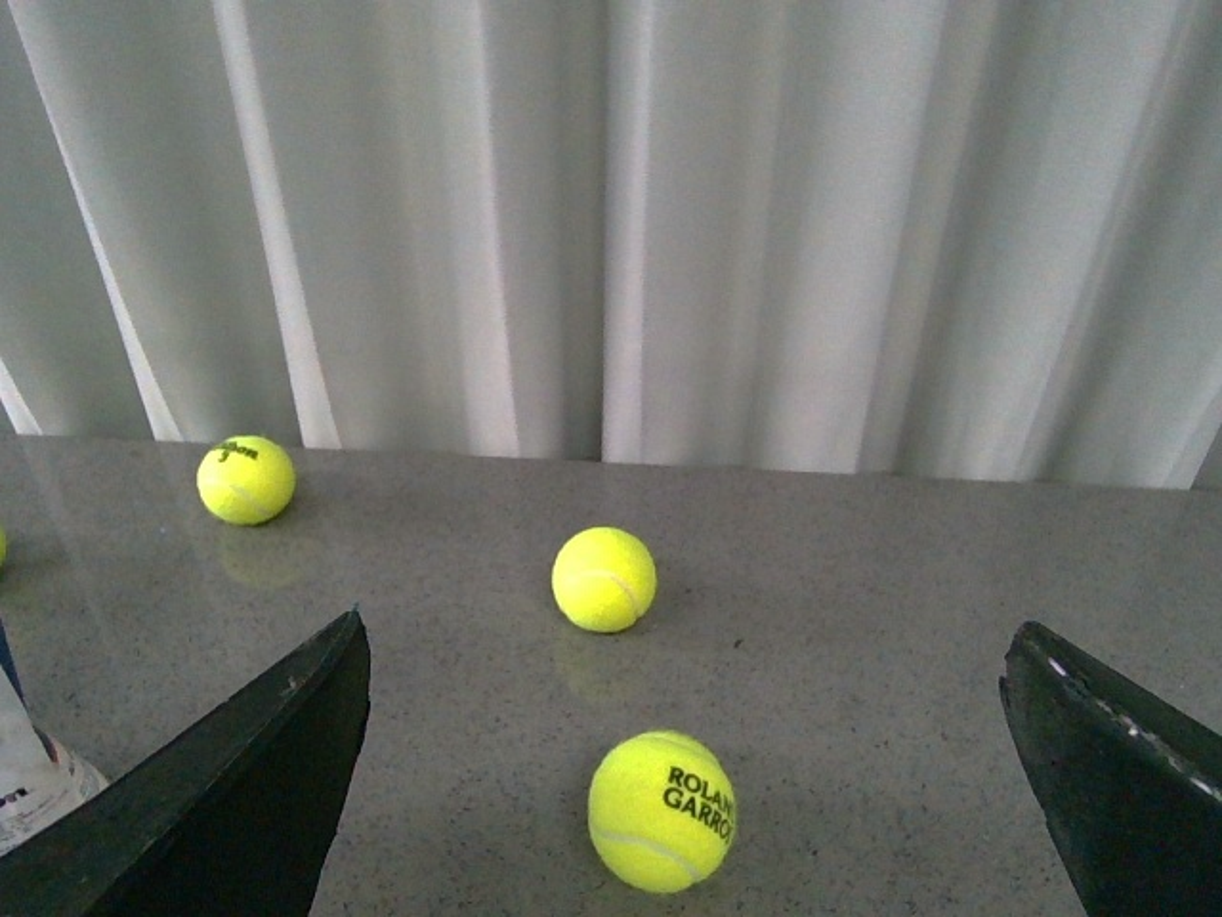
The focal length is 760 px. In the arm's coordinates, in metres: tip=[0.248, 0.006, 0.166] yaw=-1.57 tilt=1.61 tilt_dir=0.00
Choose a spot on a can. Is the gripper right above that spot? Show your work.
Can: pixel (23, 765)
Spot straight below the gripper: below the image
Gap right in the image ≈ -0.254 m
Gap up in the image ≈ 0.140 m
Image right, in the arm's axes = (cos(yaw), sin(yaw)) = (cos(-1.57), sin(-1.57)) = (0.001, -1.000)
Image up, in the arm's axes = (-sin(yaw), cos(yaw)) = (1.000, 0.001)
Move = gap right × image right + gap up × image up = -0.254 × (0.001, -1.000) + 0.140 × (1.000, 0.001) = (0.140, 0.254) m
New position = tip + move = (0.248, 0.006) + (0.140, 0.254) = (0.388, 0.260) m
Length of the move = √(0.140² + 0.254²) = 0.290 m
Lined up (within 0.02 m)? 0.290 ≥ 0.02, so no
